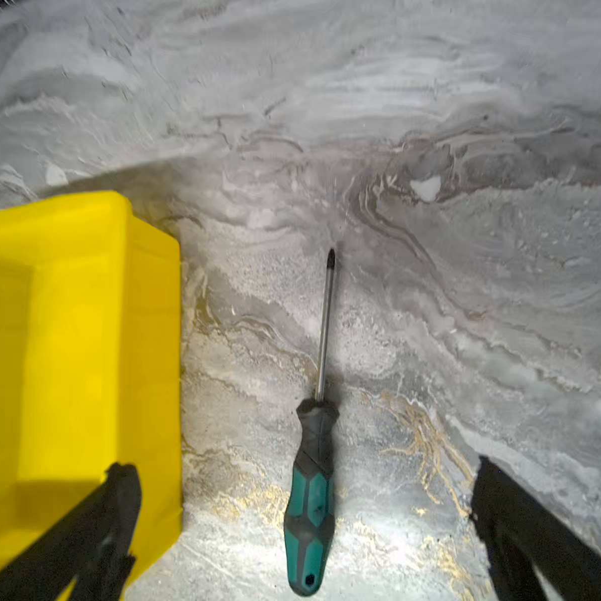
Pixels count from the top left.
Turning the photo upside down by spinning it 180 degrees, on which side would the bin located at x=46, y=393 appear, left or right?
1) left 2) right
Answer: 2
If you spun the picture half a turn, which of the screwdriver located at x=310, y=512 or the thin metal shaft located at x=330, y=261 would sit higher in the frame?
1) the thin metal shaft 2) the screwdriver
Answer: 2
